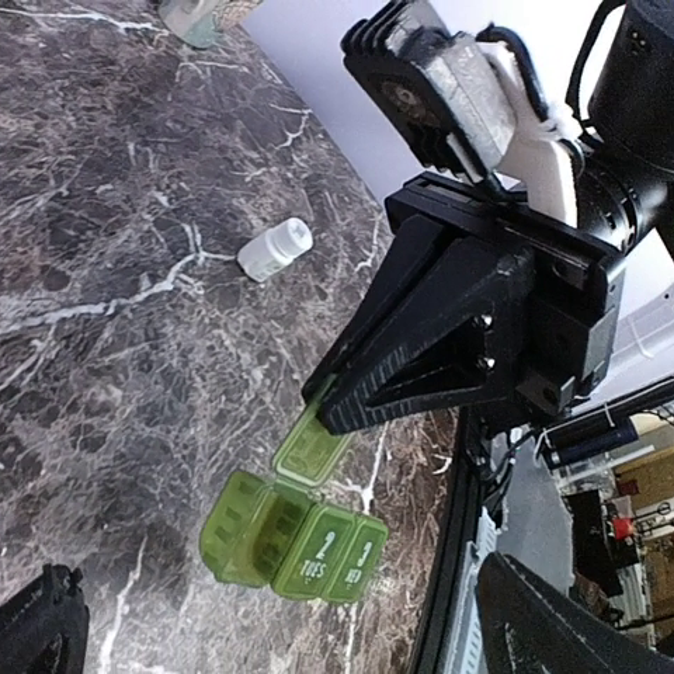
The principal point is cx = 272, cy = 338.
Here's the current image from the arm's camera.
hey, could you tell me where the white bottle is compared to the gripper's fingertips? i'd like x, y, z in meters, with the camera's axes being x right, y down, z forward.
[0.007, -0.120, 0.234]
